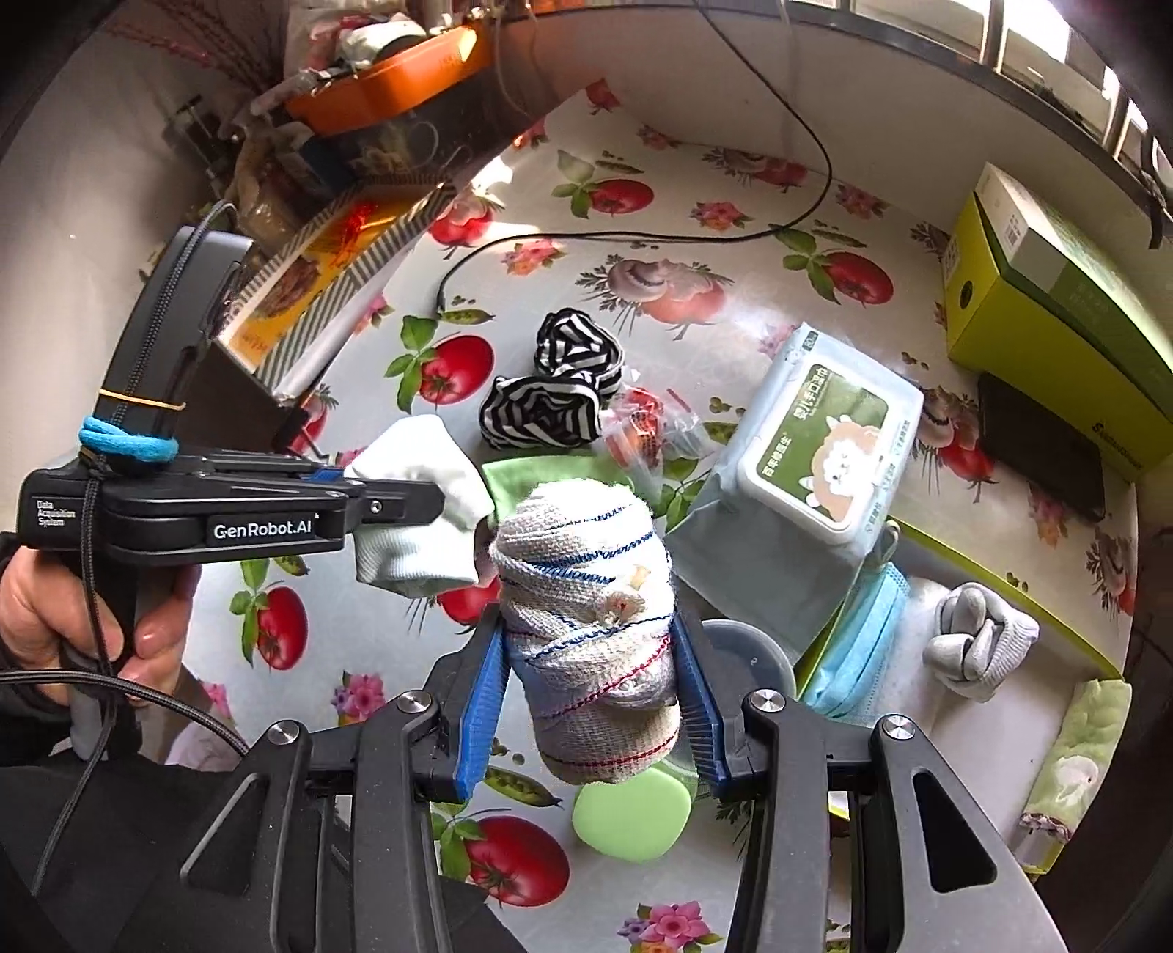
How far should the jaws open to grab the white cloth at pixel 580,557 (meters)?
0.040 m

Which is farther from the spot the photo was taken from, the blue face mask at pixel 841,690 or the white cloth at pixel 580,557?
the blue face mask

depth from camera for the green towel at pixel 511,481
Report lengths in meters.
0.268 m

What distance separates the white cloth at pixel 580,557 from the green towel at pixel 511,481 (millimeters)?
176 mm

